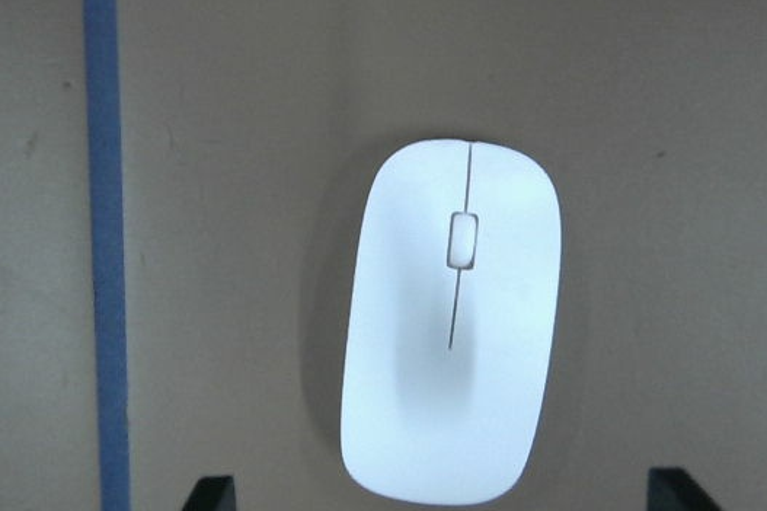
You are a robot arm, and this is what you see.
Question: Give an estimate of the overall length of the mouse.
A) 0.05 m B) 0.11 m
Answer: B)

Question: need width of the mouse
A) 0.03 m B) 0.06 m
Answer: B)

